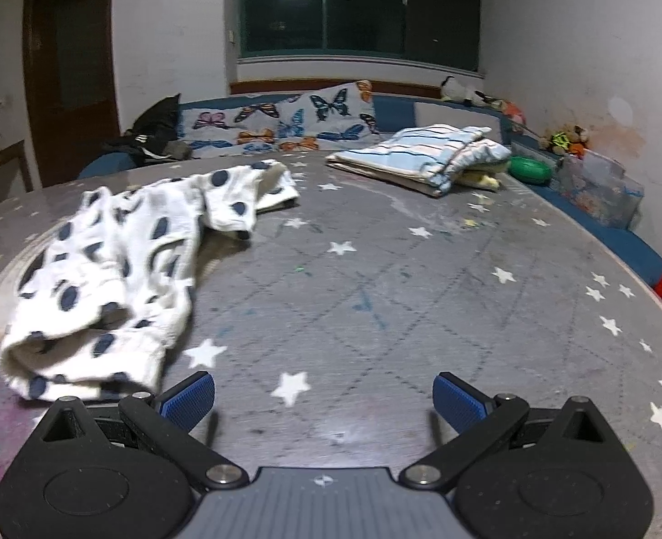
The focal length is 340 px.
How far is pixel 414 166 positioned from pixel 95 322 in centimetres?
39.5

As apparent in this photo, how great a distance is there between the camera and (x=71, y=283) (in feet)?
0.584

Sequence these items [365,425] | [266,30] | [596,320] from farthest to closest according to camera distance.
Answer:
[266,30]
[596,320]
[365,425]

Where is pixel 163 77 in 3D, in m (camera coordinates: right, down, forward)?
(-1.063, -1.265, 1.744)

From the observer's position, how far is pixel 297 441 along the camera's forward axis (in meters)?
0.142

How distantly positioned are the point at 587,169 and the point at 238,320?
177.3 cm

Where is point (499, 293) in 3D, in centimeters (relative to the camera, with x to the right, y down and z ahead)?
(13.2, 1.7, 24.2)

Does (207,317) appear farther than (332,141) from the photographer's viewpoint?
No

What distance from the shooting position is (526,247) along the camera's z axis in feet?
1.024

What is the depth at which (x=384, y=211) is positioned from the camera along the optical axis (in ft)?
1.210

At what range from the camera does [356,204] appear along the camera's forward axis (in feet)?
1.263

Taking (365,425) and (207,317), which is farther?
(207,317)

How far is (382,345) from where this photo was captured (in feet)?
0.646

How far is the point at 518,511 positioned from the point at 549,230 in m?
0.412

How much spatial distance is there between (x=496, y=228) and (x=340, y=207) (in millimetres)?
179

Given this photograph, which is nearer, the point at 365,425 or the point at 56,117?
the point at 365,425

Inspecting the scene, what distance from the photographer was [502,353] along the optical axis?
189 mm

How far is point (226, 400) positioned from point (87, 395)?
8.4 cm

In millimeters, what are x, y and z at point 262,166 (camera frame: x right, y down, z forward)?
(-76, -115, 360)

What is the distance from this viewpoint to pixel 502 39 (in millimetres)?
2027

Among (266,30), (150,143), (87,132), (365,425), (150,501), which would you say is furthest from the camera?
(266,30)

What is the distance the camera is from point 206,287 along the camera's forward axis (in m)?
0.244

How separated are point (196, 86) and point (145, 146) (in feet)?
2.210
